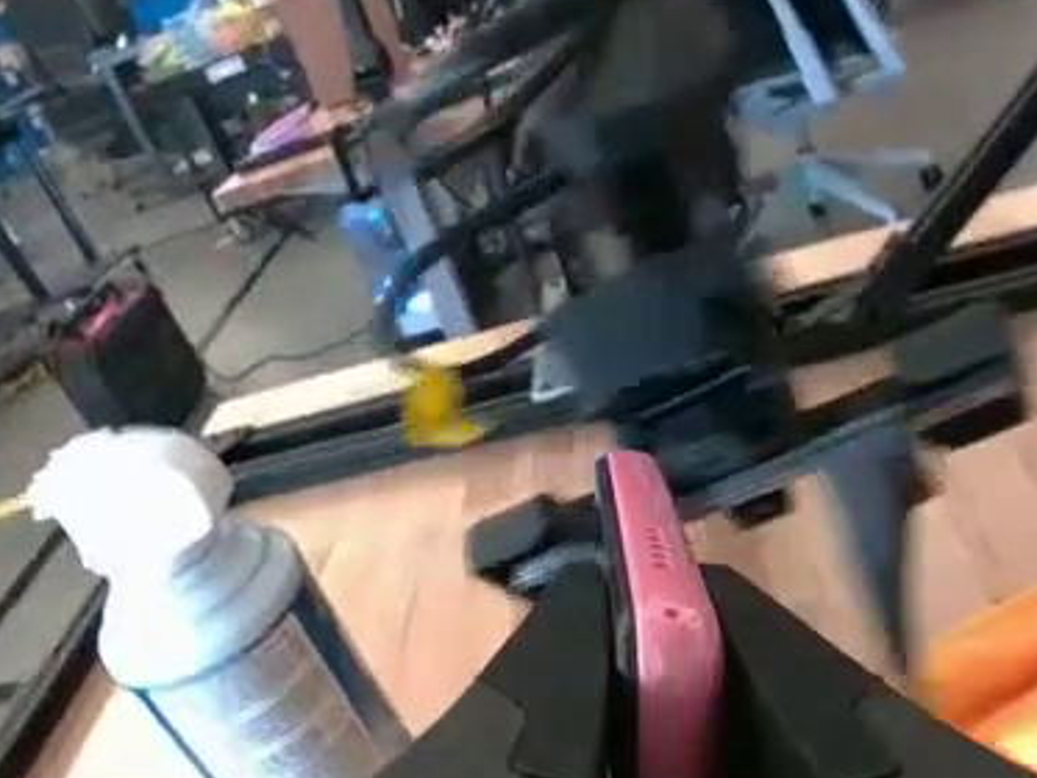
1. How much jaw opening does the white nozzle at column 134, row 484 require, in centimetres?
About 4.6 centimetres.
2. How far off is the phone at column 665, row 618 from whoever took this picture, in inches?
Roughly 3.2 inches from the viewpoint.
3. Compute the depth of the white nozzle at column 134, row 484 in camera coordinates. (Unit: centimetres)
It's roughly 24.7 centimetres from the lens.
